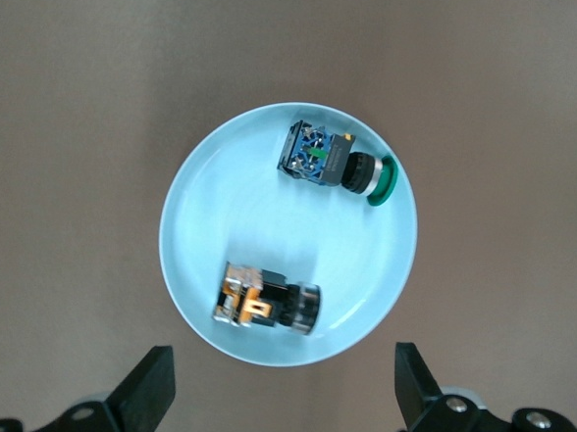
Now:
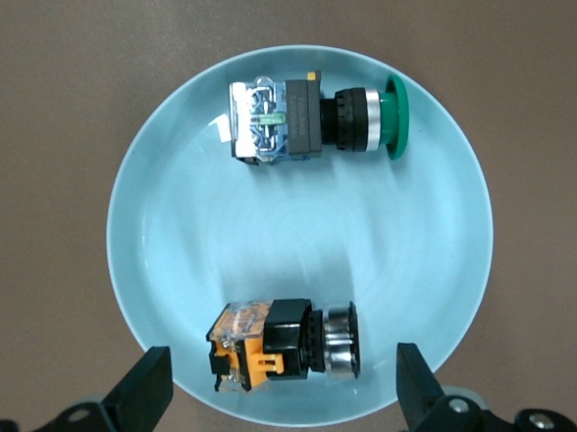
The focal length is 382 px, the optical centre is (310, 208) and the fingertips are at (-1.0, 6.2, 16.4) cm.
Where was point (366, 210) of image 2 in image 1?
[339, 230]
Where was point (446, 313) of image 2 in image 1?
[365, 312]
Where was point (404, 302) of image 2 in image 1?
[341, 297]
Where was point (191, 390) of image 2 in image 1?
[184, 313]
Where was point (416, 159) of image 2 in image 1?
[380, 210]
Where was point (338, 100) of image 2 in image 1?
[358, 158]
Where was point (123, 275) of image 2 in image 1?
[168, 214]
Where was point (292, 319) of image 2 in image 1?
[280, 284]
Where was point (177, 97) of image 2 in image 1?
[257, 111]
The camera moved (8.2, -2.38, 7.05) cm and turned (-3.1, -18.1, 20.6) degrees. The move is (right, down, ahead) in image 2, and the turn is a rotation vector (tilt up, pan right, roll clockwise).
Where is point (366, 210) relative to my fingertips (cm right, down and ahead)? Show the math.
Match in image 1: (339, 230)
Lens distortion: small
Corrected for the turn = (339, 230) rotated by (3.1, 18.1, -20.6) degrees = (468, 175)
Parallax in x = 468 − 366 = 102 px
Pixels from centre = 468 − 310 = 158 px
Depth = (focal length × move right − pixels from centre × move ahead) ÷ parallax = (382 × 8.2 − 158 × 7.05) ÷ 102 = (3132.4 − 1113.9) ÷ 102 = 2018.5 ÷ 102 = 19.8 cm
Right of the camera = (x − centre x) × depth ÷ focal length = (366 − 310) × 19.8 ÷ 382 = 2.9 cm
Down from the camera = (y − centre y) × depth ÷ focal length = (210 − 208) × 19.8 ÷ 382 = 0.1 cm
Offset = (right, down, depth) − fingertips = (2.9, 0.1, 19.8) − (-1.0, 6.2, 16.4) = (3.9, -6.1, 3.4) cm
Between the fingers? no
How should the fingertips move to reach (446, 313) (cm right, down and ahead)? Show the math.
Match in image 1: (365, 312)
Lens distortion: small
Corrected for the turn = (365, 312) rotated by (3.1, 18.1, -20.6) degrees = (529, 250)
Parallax in x = 529 − 446 = 83 px
Pixels from centre = 529 − 310 = 219 px
Depth = (focal length × move right − pixels from centre × move ahead) ÷ parallax = (382 × 8.2 − 219 × 7.05) ÷ 83 = (3132.4 − 1543.95) ÷ 83 = 1588.45 ÷ 83 = 19.1 cm
Right of the camera = (x − centre x) × depth ÷ focal length = (446 − 310) × 19.1 ÷ 382 = 6.8 cm
Down from the camera = (y − centre y) × depth ÷ focal length = (313 − 208) × 19.1 ÷ 382 = 5.3 cm
Offset = (right, down, depth) − fingertips = (6.8, 5.3, 19.1) − (-1.0, 6.2, 16.4) = (7.8, -0.9, 2.7) cm
Between the fingers? no
